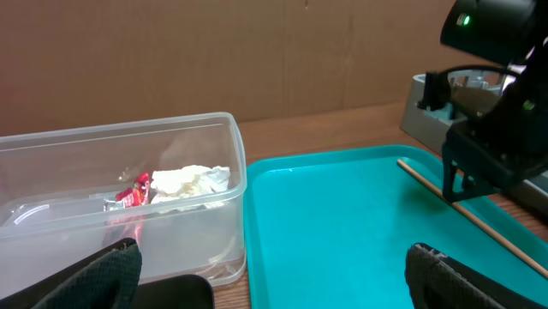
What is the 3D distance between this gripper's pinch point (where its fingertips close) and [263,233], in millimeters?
243

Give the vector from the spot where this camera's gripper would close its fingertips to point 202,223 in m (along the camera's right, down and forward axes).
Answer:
(-0.063, 0.026, 0.149)

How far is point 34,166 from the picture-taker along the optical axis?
0.360m

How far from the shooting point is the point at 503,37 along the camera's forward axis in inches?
8.12

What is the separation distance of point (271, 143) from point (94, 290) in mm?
463

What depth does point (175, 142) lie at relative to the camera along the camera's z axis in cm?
38.6

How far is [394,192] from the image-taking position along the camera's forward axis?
38.4cm

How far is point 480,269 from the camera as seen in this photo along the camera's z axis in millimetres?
276

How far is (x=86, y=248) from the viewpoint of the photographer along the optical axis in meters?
0.227

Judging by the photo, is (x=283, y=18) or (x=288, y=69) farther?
(x=288, y=69)

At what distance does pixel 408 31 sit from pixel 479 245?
18.93 inches

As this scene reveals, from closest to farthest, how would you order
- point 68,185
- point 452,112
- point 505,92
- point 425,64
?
point 505,92
point 452,112
point 68,185
point 425,64

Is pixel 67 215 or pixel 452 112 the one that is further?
pixel 67 215

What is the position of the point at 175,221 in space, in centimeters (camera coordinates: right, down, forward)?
(-8.5, 5.6, 23.5)

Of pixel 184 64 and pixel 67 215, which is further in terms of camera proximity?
pixel 184 64

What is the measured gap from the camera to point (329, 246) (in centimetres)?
30.8

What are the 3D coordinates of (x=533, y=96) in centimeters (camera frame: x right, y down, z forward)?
(20.5, -4.6, 21.8)

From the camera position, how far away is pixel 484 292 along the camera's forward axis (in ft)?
0.205

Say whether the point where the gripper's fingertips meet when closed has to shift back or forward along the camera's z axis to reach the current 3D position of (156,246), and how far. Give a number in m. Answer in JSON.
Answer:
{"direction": "forward", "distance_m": 0.151}

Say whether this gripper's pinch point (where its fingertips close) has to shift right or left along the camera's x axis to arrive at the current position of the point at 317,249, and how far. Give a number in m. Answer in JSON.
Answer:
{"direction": "right", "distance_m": 0.047}

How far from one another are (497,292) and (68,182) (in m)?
0.466

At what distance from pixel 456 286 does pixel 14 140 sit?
45.7 cm

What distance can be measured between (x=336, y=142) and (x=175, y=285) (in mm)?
381

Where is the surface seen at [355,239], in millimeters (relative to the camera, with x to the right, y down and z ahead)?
(91, 96, 315)

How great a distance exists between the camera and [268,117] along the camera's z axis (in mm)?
631

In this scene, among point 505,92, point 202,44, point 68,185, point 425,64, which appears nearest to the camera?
point 505,92

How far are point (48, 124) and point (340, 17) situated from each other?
2.020ft
